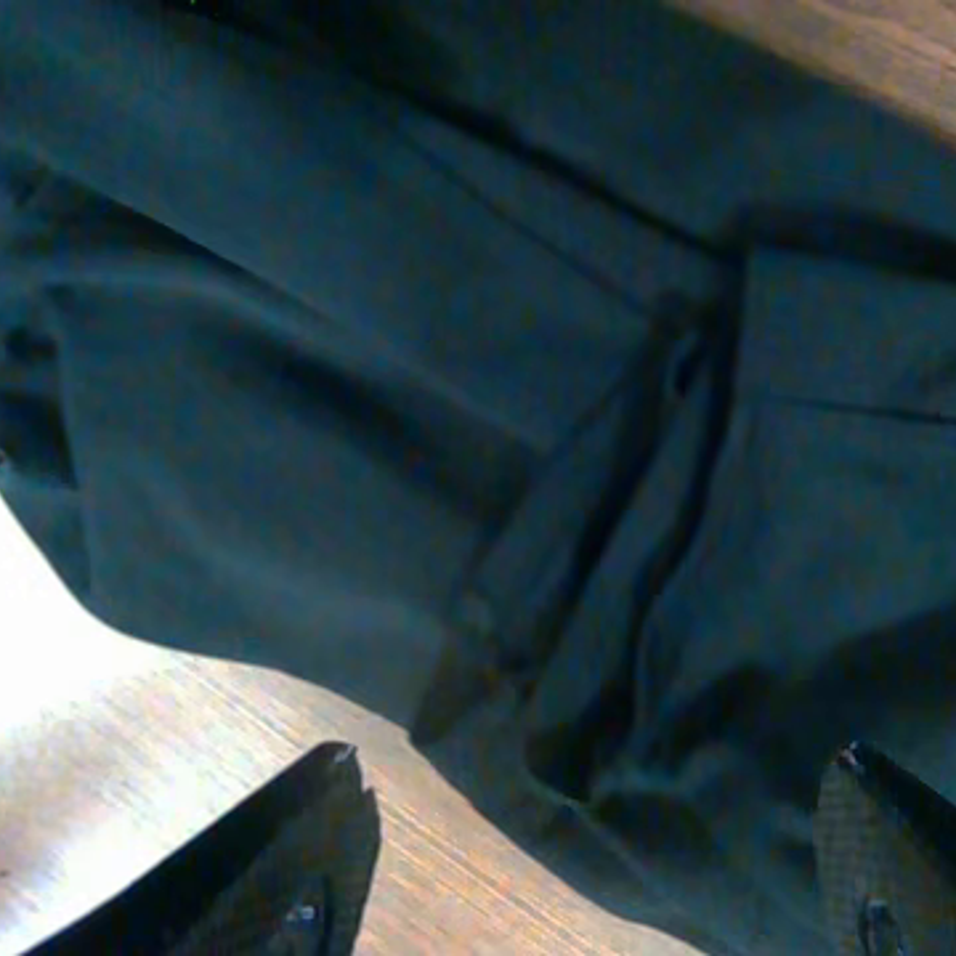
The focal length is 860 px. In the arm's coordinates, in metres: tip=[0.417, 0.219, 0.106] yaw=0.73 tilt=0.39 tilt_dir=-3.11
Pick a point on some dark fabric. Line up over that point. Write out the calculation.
Dark fabric: at (513, 375)
Where the gripper would land: (738, 540)
Offset right in the picture ≈ -0.056 m
Offset up in the picture ≈ 0.037 m
Picture right, in the arm's axes = (cos(yaw), sin(yaw)) = (cos(0.73), sin(0.73)) = (0.745, 0.667)
Picture up, in the arm's axes = (-sin(yaw), cos(yaw)) = (-0.667, 0.745)
Move = offset right × picture right + offset up × picture up = -0.056 × (0.745, 0.667) + 0.037 × (-0.667, 0.745) = (-0.066, -0.010) m
Target = tip + move = (0.417, 0.219) + (-0.066, -0.010) = (0.351, 0.209) m
Distance to move = √((-0.066)² + (-0.010)²) = 0.067 m
Lined up to begin with (within 0.02 m)? 0.067 ≥ 0.02, so no
